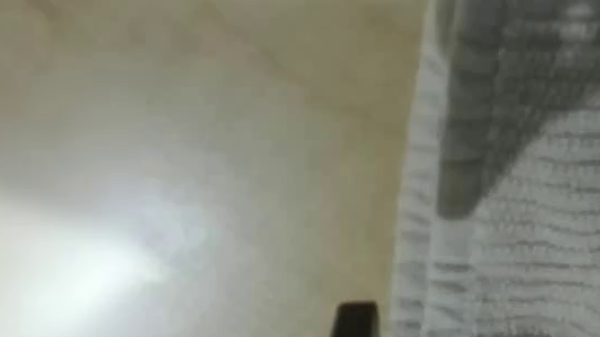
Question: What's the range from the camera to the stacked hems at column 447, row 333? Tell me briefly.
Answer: The camera sees the stacked hems at column 447, row 333 at a depth of 194 mm.

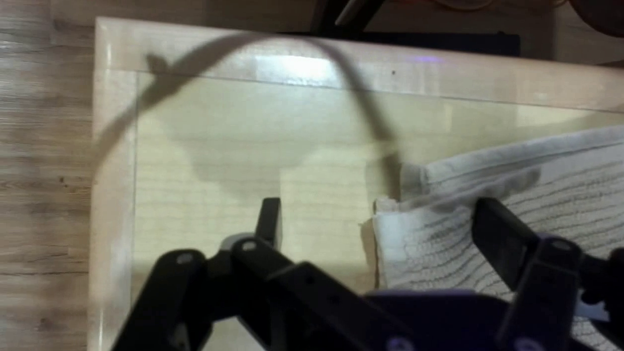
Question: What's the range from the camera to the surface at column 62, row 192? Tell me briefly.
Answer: The camera sees the surface at column 62, row 192 at a depth of 909 mm.

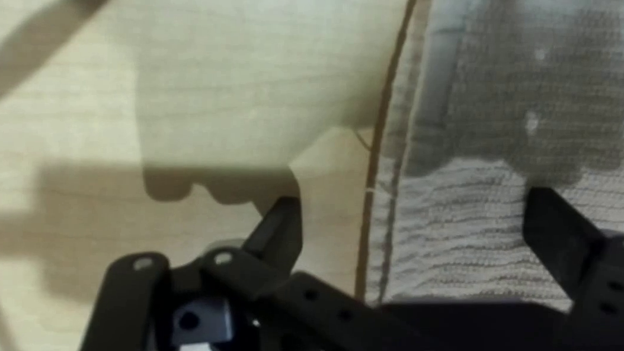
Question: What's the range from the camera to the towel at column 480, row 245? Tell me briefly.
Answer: The camera sees the towel at column 480, row 245 at a depth of 163 mm.

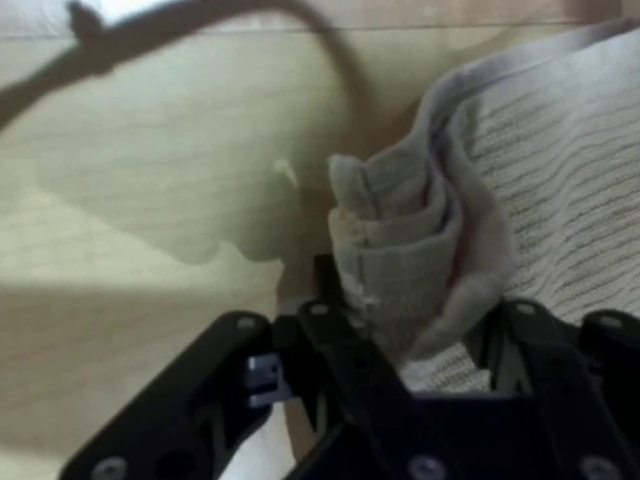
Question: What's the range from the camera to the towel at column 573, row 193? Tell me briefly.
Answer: The camera sees the towel at column 573, row 193 at a depth of 194 mm.

